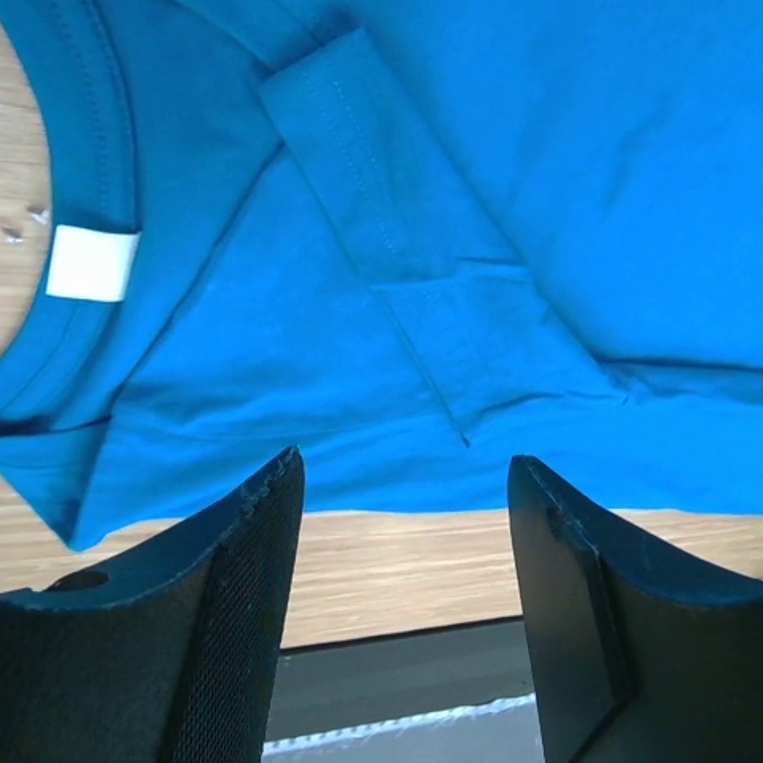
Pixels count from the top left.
### Comparing closeness to the camera, which of these claims is accurate: the folded sleeve near (439, 302) is nearer or the black base strip near (391, 668) is nearer?
The folded sleeve is nearer.

### Suppose a lens blur is added that grows stronger with distance from the camera. Which of the black base strip near (391, 668) or the folded sleeve near (439, 302) would be more blurred?
The black base strip.

### If pixel rows were numbered from the bottom of the photo upward, which of the folded sleeve near (439, 302) or the black base strip near (391, 668) would sit on a lower-numbered row?
The black base strip.

